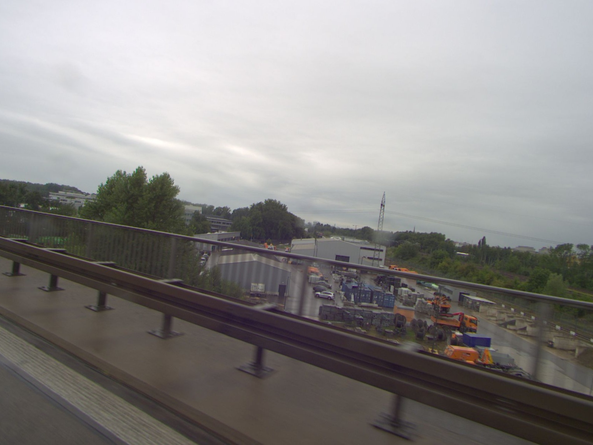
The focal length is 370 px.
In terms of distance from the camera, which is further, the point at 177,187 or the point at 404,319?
the point at 404,319

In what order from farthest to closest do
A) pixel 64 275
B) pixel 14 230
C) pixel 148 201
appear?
pixel 148 201
pixel 14 230
pixel 64 275

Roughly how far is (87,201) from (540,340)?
76620 millimetres

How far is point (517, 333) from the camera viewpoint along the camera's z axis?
71.9m

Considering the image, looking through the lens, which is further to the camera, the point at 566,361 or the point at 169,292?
the point at 566,361

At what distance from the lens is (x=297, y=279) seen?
4336 millimetres

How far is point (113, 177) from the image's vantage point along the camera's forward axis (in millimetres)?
36823

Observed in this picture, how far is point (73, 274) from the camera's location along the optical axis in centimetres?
456

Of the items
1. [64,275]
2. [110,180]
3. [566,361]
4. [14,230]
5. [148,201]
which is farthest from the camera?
[566,361]

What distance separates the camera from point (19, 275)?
6100 millimetres

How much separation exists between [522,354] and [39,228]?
2620 inches

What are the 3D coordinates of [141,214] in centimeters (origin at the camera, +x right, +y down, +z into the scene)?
(-1510, -72, 3498)

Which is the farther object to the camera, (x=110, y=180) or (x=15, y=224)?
(x=110, y=180)

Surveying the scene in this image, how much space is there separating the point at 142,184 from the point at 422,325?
49.1 m

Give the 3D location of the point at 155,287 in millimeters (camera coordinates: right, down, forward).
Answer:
(-13706, 6063, 34869)

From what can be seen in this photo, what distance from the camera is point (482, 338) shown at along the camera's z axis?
54345 millimetres

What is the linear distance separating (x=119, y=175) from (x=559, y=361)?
216 feet

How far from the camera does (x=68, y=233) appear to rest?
6.99 metres

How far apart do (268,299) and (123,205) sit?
3830 cm

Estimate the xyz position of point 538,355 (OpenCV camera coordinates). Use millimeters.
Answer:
(37329, 19848, 57595)

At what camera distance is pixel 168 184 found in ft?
118

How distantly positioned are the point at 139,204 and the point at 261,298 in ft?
120

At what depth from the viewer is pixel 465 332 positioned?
55.8 meters
